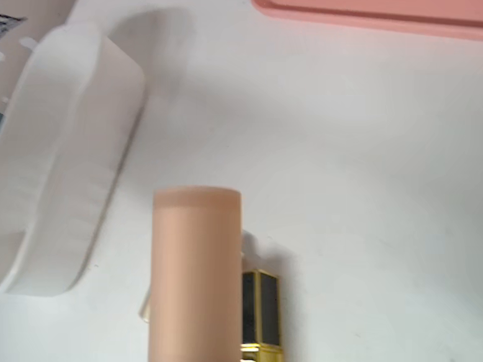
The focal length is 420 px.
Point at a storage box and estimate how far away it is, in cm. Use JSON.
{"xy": [94, 177], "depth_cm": 36.4}
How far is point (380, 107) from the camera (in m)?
0.23
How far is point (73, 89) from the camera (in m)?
0.48
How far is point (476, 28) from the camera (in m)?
0.20
